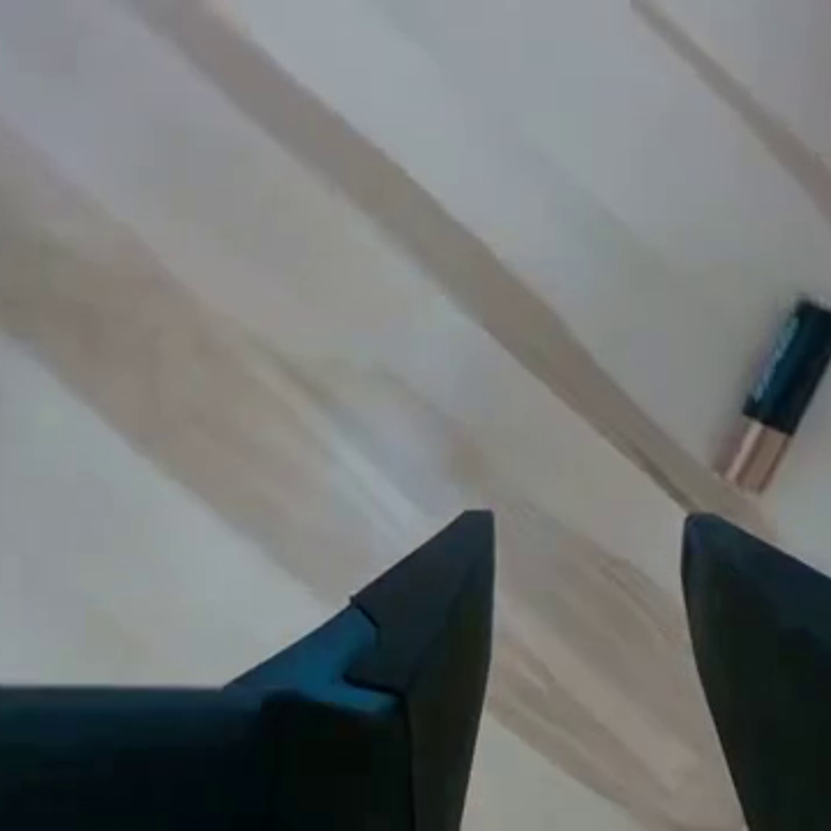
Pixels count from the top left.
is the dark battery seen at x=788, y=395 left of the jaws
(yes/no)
no
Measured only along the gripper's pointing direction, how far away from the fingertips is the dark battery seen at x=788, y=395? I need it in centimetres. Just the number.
8.1
